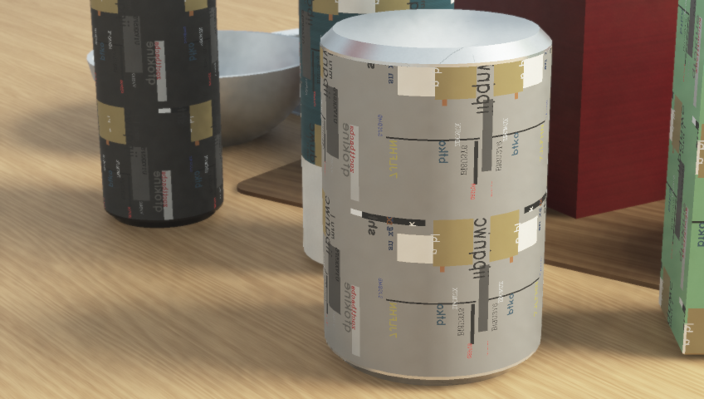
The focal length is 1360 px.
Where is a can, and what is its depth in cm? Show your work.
Position in the image: (434, 192)
Edges: (435, 9), (435, 385)
Size in pixels = 385 - 9 = 376 px
True size ~ 12.5 cm
Depth = focal length * true size / size in pixels = 1360 * 12.5 / 376 = 45.2 cm
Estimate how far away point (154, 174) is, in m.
0.575
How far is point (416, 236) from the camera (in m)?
0.418
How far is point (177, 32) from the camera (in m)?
0.559
